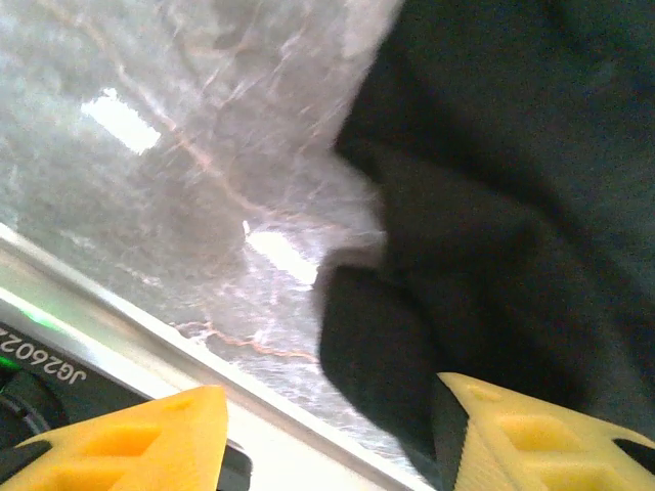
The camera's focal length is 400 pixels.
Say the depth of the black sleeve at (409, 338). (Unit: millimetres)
approx. 114 mm

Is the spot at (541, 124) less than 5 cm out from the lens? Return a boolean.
false

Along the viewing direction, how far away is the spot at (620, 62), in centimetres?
approx. 10.1 cm

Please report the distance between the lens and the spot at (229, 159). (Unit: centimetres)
approx. 10.6 cm

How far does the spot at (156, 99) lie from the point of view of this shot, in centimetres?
approx. 9.8 cm

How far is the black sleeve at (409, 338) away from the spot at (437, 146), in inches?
approx. 2.1 in

